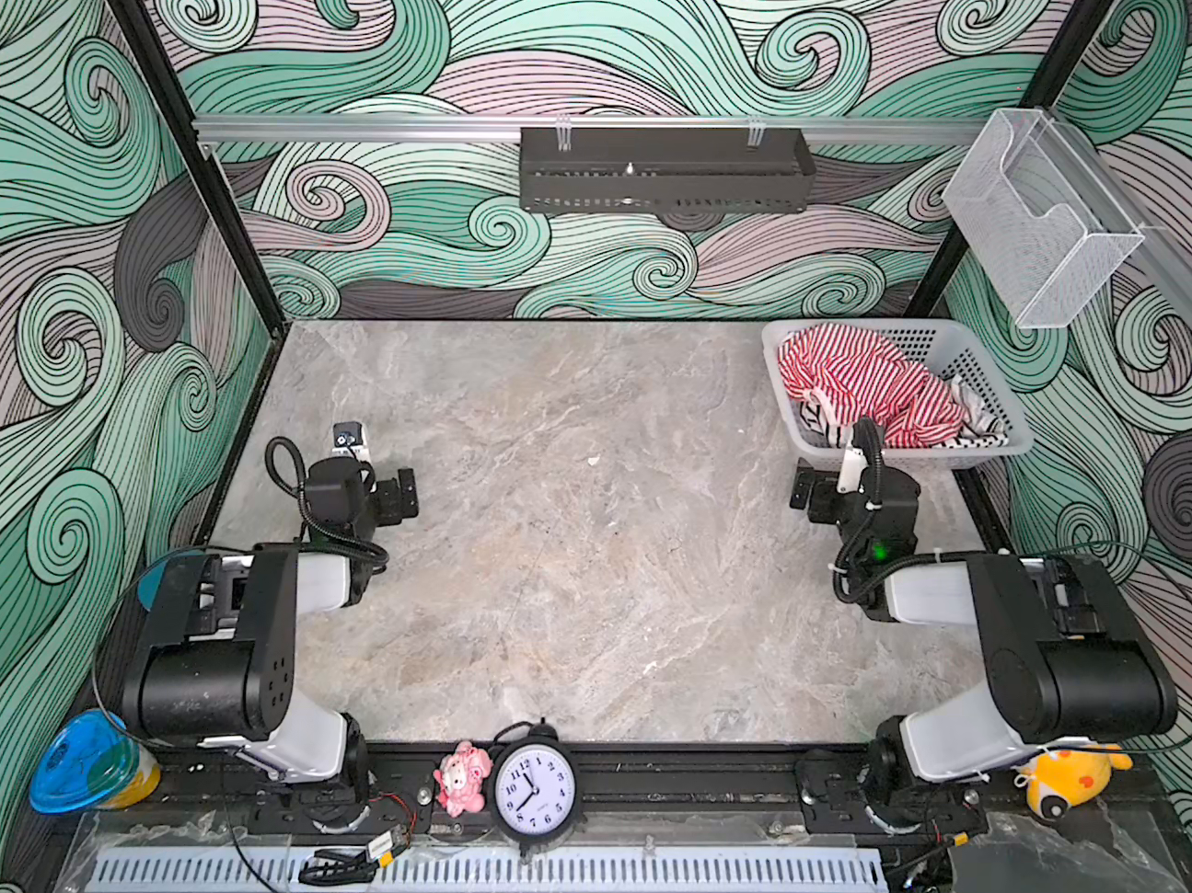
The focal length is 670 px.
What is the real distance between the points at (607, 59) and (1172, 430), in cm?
81.0
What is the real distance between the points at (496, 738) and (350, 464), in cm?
36.7
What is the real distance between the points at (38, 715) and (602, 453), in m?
0.748
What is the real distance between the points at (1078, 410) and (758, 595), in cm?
48.7
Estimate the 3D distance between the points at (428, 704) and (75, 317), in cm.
61.6
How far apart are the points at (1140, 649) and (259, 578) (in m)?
0.622
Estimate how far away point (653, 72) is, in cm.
92.7
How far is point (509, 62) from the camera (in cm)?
91.2
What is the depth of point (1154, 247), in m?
0.738
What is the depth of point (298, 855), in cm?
71.8
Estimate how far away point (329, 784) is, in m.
0.634
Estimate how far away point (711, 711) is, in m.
0.808
